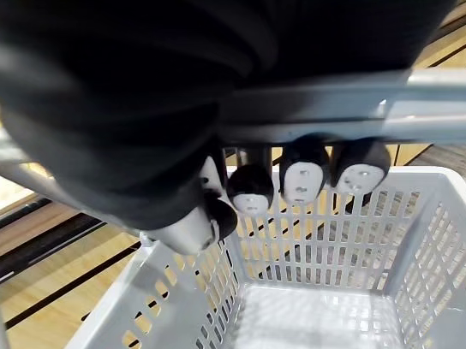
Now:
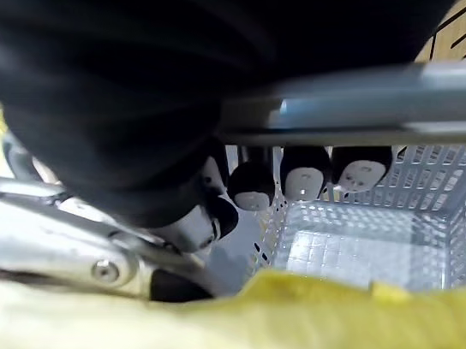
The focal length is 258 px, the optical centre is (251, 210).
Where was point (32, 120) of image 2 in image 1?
on the gripper
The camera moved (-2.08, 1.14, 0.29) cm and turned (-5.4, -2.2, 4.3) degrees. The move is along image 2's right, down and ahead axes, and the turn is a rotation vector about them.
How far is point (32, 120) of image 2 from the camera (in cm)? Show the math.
In image 1: it moves with the camera, so can't triangulate
Estimated depth: about 4.6 cm
